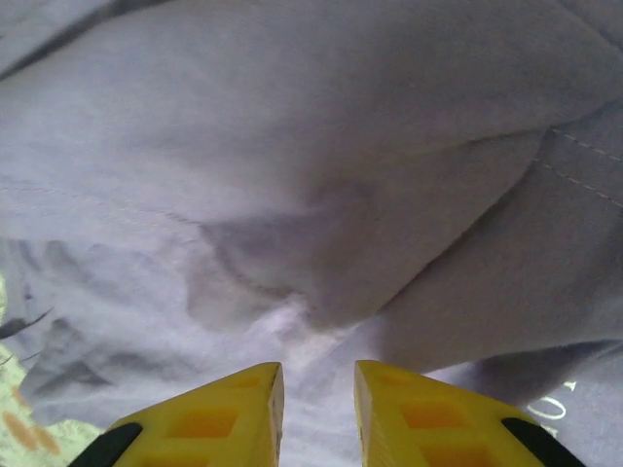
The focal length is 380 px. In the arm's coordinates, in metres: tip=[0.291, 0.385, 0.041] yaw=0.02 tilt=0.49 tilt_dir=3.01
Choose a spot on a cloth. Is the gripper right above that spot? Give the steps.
Cloth: at (340, 146)
Going straight down, the gripper lands at: (354, 328)
Offset right in the image ≈ -0.004 m
Offset up in the image ≈ 0.053 m
Image right, in the arm's axes = (cos(yaw), sin(yaw)) = (cos(0.02), sin(0.02)) = (1.000, 0.020)
Image up, in the arm's axes = (-sin(yaw), cos(yaw)) = (-0.020, 1.000)
Move = offset right × image right + offset up × image up = -0.004 × (1.000, 0.020) + 0.053 × (-0.020, 1.000) = (-0.005, 0.053) m
Target = tip + move = (0.291, 0.385) + (-0.005, 0.053) = (0.286, 0.438) m
Length of the move = √((-0.005)² + 0.053²) = 0.053 m
Lined up (within 0.02 m)? 0.053 ≥ 0.02, so no
